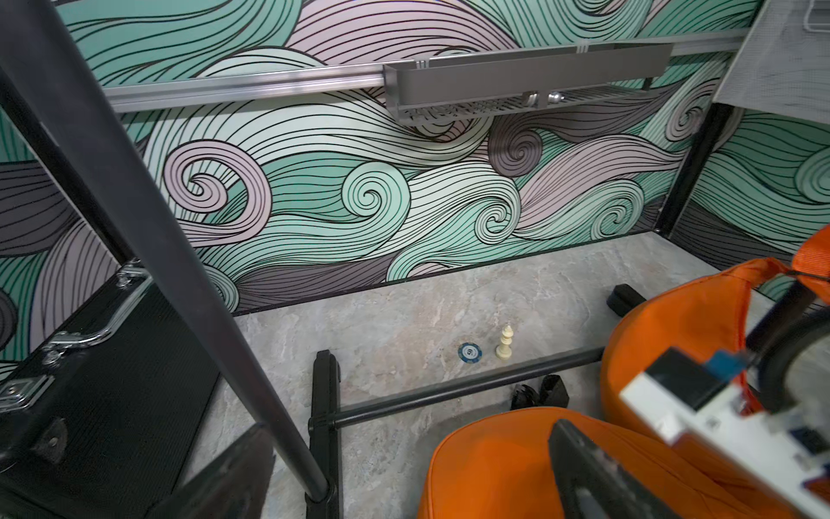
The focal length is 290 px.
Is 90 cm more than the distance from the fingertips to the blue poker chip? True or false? True.
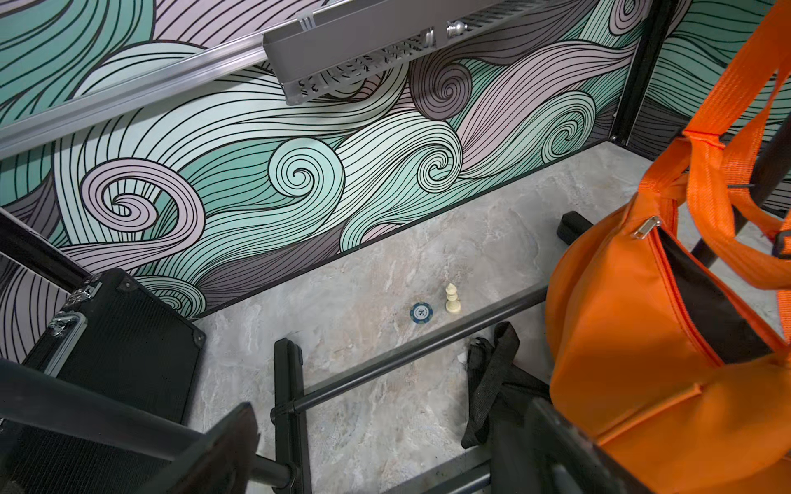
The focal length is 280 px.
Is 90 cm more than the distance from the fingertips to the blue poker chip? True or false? True.
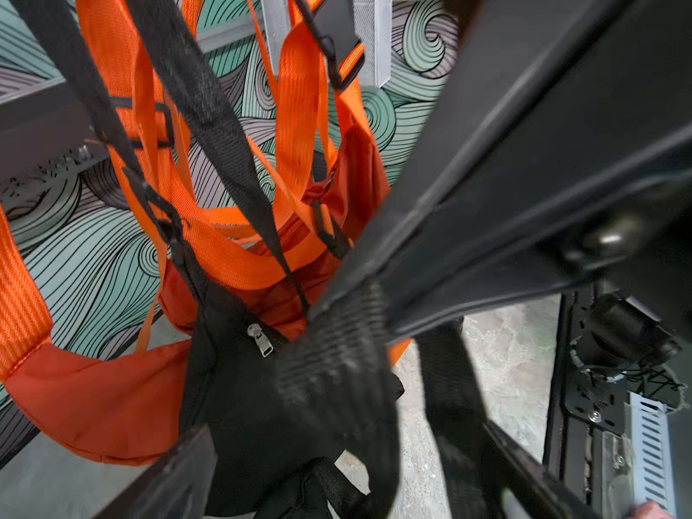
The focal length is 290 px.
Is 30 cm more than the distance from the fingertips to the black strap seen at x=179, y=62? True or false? True.
